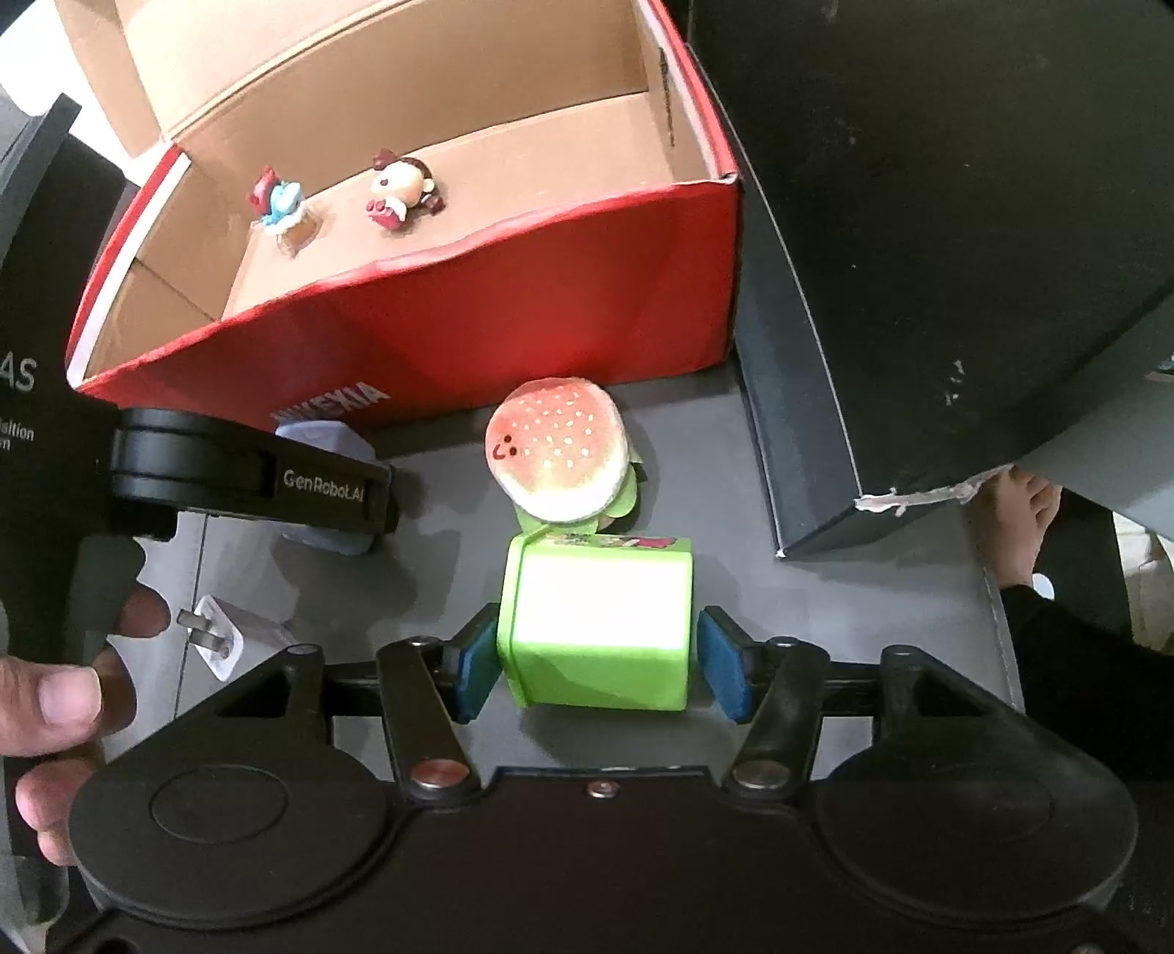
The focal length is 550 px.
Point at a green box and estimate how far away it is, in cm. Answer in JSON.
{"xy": [599, 624], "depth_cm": 11.9}
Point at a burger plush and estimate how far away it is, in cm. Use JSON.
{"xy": [557, 458], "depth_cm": 17.3}
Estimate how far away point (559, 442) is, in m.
0.174
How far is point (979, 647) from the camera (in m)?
0.165
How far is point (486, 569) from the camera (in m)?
0.198
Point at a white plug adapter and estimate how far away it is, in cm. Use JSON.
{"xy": [219, 635], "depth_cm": 15.3}
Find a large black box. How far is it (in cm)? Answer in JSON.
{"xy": [916, 257], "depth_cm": 12.4}
